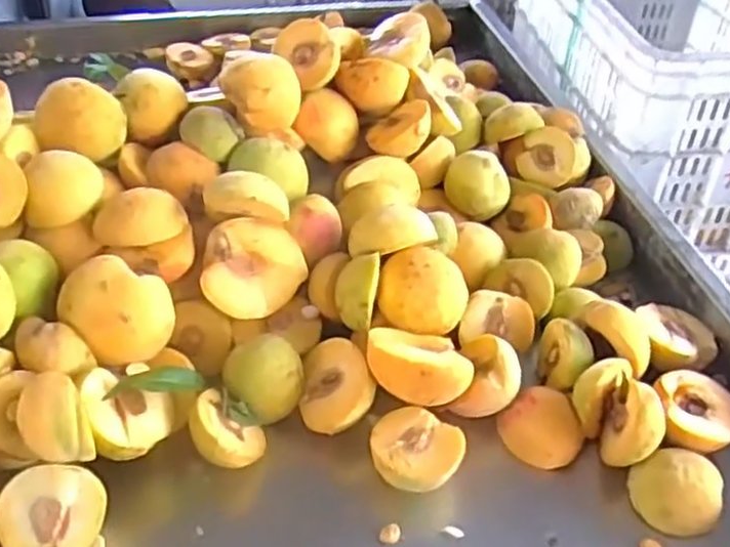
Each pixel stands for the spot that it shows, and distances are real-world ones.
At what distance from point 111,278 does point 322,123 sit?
259 mm

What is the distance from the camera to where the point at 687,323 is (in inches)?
24.76

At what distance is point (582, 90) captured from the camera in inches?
38.56

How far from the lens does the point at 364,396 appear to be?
1.789 feet

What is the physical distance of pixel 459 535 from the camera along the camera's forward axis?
0.497m

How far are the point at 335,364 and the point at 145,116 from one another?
0.286 metres

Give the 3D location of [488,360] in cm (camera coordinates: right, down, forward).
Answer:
(9.3, 6.5, 55.5)

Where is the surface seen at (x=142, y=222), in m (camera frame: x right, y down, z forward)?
(-0.172, -0.039, 0.574)

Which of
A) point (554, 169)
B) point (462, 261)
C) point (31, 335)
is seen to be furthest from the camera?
point (554, 169)

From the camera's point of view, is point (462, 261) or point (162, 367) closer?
point (162, 367)

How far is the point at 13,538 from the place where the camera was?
0.470m

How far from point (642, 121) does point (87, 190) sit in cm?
59.4

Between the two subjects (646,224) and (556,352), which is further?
(646,224)

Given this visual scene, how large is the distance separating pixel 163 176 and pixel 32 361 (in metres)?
0.188

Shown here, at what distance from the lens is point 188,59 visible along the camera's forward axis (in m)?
1.062

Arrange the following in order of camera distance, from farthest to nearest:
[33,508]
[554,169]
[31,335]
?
[554,169]
[31,335]
[33,508]

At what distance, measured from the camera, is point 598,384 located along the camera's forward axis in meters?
0.542

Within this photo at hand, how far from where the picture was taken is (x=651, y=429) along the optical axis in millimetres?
511

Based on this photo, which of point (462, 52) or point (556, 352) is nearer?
point (556, 352)

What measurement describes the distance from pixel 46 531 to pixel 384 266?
1.005ft

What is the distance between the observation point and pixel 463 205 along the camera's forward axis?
730 mm

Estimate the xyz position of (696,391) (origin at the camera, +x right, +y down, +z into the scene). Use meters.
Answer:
(0.253, 0.090, 0.563)

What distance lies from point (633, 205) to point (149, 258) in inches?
18.52
